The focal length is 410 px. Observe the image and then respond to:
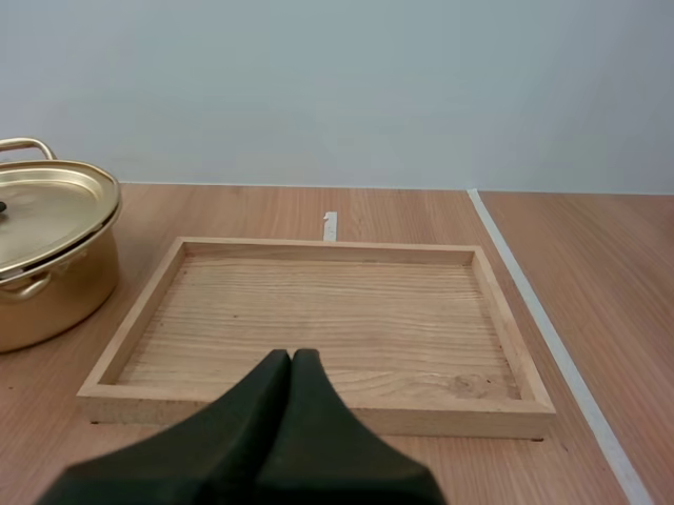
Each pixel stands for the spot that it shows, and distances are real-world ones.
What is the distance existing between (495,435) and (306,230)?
0.247 m

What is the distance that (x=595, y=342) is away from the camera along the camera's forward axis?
289mm

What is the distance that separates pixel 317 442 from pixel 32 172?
0.380m

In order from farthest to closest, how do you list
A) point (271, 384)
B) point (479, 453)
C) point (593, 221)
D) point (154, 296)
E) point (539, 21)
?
point (593, 221) → point (539, 21) → point (154, 296) → point (479, 453) → point (271, 384)

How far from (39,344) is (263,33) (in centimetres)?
32.3

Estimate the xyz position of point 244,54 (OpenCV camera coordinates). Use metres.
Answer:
(-0.093, -0.198, 0.397)

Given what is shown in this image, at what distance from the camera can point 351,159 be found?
46.0 centimetres

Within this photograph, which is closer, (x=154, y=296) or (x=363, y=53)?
(x=154, y=296)

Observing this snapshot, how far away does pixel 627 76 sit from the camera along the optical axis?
1.324 ft

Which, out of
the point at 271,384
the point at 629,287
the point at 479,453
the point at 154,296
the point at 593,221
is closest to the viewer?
the point at 271,384

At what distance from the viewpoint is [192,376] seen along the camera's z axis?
25.0 cm

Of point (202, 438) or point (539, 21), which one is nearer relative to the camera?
point (202, 438)

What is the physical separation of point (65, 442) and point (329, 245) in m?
0.216

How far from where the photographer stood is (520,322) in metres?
0.305

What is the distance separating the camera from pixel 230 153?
45.8cm

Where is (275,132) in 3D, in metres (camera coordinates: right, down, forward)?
(-0.070, -0.135, 0.443)

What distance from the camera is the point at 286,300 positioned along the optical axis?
0.308 m

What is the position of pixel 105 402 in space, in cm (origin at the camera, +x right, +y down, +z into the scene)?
(-12.9, 8.0, 22.2)

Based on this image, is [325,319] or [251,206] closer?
[325,319]

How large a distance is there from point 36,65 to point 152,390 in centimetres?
38.0

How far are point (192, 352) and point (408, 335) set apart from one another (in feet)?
0.473

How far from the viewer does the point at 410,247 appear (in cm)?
34.1

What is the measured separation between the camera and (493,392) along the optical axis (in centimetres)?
24.4
